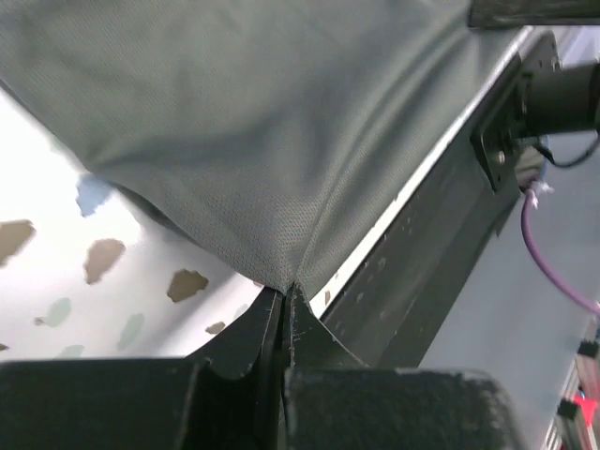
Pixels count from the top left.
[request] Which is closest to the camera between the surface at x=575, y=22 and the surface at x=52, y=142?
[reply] The surface at x=52, y=142
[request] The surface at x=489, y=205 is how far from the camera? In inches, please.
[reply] Roughly 13.8 inches
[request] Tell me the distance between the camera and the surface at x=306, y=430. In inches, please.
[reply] Roughly 1.2 inches
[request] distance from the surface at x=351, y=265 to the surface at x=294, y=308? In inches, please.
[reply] Roughly 5.4 inches
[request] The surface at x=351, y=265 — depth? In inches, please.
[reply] Roughly 9.5 inches
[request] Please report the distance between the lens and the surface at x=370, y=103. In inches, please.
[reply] Roughly 6.6 inches
